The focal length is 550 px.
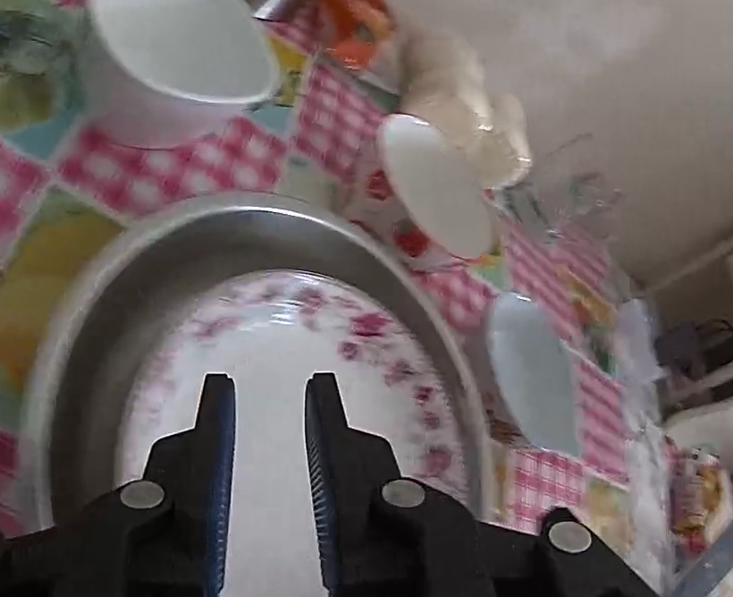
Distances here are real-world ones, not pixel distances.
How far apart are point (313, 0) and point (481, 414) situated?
15.52 inches

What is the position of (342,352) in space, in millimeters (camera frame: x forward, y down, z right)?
(247, 24, -10)

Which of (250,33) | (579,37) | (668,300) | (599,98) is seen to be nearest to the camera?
(250,33)

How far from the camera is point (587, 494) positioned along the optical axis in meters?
0.469

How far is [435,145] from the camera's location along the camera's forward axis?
1.287ft

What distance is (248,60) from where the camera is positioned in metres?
0.292

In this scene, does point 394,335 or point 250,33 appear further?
point 250,33

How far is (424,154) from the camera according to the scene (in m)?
0.389

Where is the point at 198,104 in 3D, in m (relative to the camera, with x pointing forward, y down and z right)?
(0.239, -0.091, -0.077)

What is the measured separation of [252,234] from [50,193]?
0.353 feet

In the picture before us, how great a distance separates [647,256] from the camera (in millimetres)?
850

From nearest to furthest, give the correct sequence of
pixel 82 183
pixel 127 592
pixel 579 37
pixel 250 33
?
pixel 127 592, pixel 82 183, pixel 250 33, pixel 579 37

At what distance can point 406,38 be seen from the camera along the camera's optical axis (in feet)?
1.846

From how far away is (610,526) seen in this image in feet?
1.584

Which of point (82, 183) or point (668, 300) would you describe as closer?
point (82, 183)

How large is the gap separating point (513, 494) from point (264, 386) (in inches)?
10.07

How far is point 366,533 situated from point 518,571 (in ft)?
0.079

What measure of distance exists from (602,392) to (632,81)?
0.382 metres

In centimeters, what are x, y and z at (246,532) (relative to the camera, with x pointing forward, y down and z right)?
(19.8, 9.2, -4.4)

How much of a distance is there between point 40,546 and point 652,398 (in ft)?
2.608

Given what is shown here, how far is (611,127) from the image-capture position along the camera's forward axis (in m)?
0.667

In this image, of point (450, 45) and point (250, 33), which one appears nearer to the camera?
point (250, 33)

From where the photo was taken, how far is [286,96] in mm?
389
